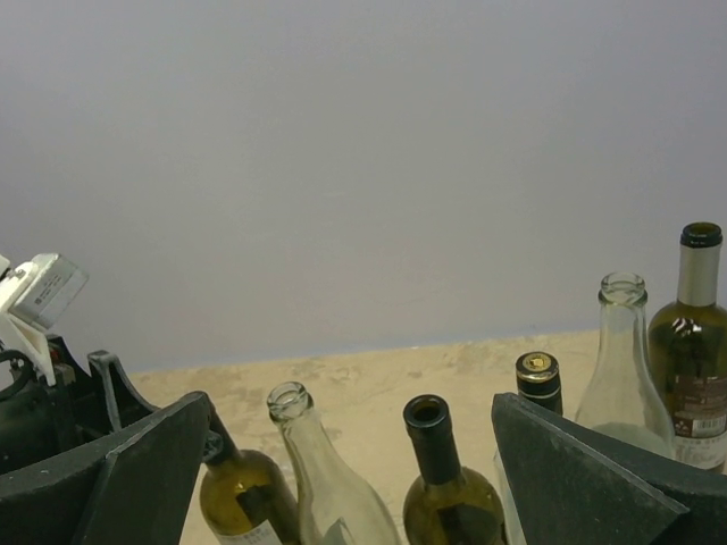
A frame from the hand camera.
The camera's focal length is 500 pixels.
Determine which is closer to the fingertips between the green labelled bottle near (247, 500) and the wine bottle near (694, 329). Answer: green labelled bottle
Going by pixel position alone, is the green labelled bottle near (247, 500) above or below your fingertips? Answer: below
